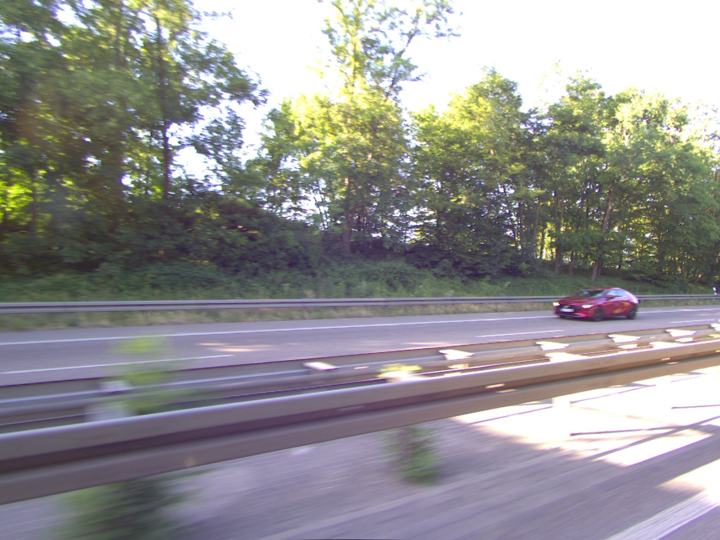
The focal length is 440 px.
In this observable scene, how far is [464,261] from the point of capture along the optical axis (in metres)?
27.5

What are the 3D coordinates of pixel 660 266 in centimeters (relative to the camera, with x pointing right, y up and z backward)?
(2600, 29, -3881)

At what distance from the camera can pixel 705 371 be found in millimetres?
6811

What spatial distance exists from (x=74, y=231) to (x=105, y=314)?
15.9ft

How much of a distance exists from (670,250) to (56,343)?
47.4 metres

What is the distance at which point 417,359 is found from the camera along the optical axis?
5.74 metres

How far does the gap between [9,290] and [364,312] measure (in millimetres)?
13173

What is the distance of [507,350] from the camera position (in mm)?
6751

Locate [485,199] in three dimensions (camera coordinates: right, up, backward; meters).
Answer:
(8.00, 4.35, -28.43)

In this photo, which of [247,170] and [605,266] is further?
[605,266]

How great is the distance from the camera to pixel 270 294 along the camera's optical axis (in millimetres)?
19947

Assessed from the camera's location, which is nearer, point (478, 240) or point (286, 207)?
point (478, 240)

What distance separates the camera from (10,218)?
2081 centimetres

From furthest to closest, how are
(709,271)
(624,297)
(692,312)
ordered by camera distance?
(709,271) → (692,312) → (624,297)

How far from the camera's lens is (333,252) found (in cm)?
2487

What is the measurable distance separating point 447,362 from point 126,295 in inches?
603

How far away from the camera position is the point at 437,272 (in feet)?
87.3

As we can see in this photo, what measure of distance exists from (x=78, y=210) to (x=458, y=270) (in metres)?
20.1

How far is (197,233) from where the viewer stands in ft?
64.6

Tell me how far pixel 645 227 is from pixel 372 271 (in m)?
27.3

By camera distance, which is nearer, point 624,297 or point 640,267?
point 624,297

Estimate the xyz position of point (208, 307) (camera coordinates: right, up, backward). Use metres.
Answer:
(-5.56, -1.31, -16.10)

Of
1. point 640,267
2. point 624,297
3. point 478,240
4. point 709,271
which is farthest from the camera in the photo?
point 709,271
